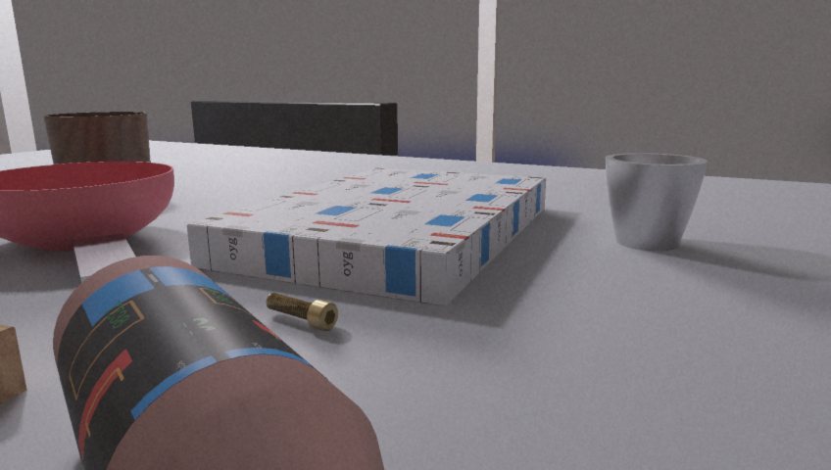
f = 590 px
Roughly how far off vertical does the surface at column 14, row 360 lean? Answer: 0 degrees.
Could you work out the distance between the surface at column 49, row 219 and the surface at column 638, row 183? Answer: 34.6 cm.
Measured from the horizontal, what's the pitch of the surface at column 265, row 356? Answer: 17 degrees.
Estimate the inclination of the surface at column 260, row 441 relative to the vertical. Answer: 64 degrees.
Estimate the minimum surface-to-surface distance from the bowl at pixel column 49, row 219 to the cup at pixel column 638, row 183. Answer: 28.7 cm.
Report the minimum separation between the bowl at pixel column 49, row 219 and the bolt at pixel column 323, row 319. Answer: 14.8 cm.
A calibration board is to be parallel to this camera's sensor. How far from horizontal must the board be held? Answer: 75 degrees.
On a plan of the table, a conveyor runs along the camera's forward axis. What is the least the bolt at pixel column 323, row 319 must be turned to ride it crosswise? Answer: 34 degrees.
